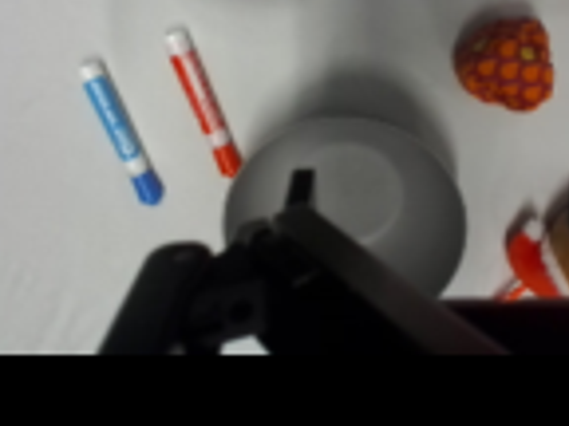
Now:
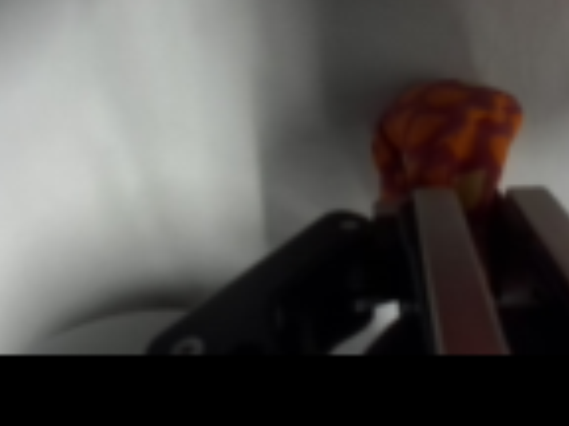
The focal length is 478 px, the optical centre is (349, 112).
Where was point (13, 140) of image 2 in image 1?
[292, 26]
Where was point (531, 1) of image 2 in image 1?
out of view
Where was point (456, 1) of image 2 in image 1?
out of view
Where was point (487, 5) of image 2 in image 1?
out of view
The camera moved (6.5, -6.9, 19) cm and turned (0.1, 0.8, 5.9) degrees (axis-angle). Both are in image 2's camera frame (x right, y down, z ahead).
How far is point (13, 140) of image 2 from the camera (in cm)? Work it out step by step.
Match in image 1: (292, 26)
Lens distortion: small
Corrected for the turn = (292, 26) rotated by (-0.1, -0.8, -5.9) degrees = (277, 33)
Disparity in x = 277 - 13 = 264 px
Pixels from centre = 277 - 349 = -72 px
Depth = (focal length * move right - pixels from centre * move ahead) / disparity = (478 * 6.5 - (-72) * 19) / 264 = (3107 - (-1368)) / 264 = 4475 / 264 = 17.0 cm
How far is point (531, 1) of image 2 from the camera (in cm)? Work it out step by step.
Match in image 1: out of view, so can't triangulate
Depth: about 16.0 cm
